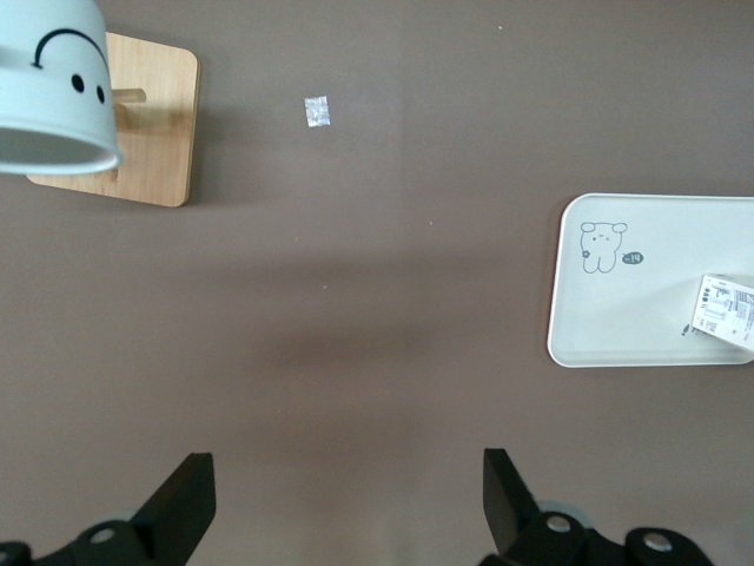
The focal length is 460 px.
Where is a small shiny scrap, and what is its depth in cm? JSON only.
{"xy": [317, 112], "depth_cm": 48.9}
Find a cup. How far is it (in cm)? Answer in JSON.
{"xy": [53, 89], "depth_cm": 21.6}
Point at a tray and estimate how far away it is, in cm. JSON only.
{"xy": [623, 307], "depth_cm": 57.7}
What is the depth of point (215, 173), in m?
0.494
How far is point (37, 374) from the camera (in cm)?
52.6
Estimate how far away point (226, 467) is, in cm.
57.8
